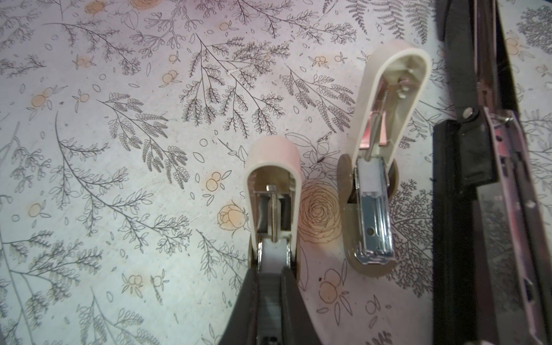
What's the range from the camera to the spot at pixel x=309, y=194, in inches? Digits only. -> 5.3
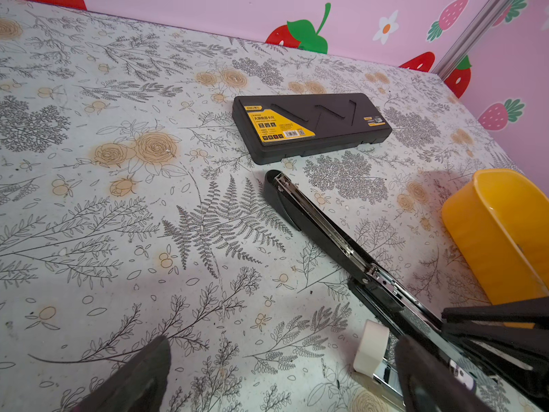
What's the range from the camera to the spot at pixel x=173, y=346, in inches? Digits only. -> 6.9
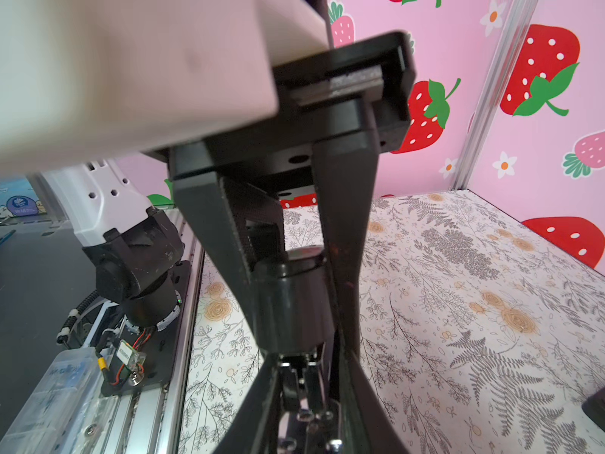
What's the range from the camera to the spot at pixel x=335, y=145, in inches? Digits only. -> 3.0
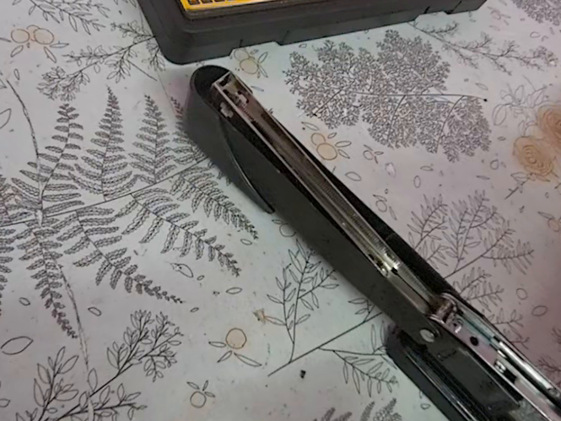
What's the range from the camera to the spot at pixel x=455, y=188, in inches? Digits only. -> 12.6
